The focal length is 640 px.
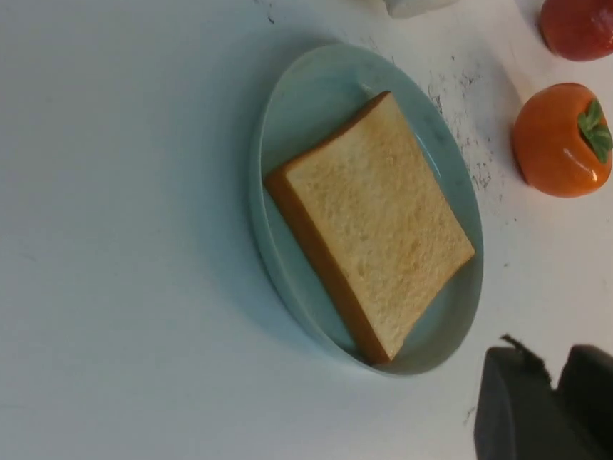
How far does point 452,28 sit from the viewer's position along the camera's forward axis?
46.8 centimetres

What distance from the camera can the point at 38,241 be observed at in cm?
22.6

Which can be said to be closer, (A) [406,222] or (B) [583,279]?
(A) [406,222]

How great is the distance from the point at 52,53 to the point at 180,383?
0.137 metres

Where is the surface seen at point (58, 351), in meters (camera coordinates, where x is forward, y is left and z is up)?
(0.223, 0.086, -0.042)

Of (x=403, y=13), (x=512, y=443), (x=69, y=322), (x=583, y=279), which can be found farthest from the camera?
(x=583, y=279)

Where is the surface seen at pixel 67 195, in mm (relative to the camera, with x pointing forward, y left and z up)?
(238, 89, 13)

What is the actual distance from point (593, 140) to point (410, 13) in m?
0.171

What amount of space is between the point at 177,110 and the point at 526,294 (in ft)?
0.957

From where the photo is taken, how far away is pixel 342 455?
30.2 cm

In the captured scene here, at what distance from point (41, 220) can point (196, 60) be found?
0.108 m

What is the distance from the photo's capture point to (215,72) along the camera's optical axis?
0.988 feet

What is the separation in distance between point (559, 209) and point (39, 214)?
42.3 centimetres

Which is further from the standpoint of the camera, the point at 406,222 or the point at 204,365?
the point at 406,222

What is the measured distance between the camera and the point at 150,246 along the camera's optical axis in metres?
0.257

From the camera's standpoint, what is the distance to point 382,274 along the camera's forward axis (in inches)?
12.79

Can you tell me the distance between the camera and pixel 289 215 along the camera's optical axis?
11.85 inches

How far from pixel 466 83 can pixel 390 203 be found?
0.554 feet

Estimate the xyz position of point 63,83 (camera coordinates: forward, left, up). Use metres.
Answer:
(0.246, 0.093, 0.056)

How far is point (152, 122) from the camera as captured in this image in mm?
271

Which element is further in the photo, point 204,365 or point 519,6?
point 519,6

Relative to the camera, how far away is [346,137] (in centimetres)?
32.0

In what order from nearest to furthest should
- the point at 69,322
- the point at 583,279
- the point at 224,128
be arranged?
the point at 69,322 → the point at 224,128 → the point at 583,279
